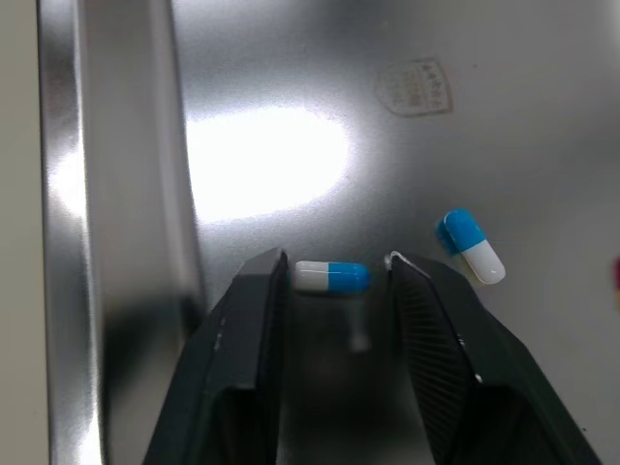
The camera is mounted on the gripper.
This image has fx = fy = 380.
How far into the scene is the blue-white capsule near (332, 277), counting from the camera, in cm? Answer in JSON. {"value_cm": 9.9}
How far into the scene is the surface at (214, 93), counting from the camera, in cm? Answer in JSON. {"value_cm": 11.2}
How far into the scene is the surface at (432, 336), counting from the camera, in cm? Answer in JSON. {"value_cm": 6.9}
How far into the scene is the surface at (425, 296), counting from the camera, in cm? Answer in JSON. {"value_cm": 7.3}
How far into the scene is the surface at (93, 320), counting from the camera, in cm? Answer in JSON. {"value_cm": 7.5}
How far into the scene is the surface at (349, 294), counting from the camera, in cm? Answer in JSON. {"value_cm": 10.1}
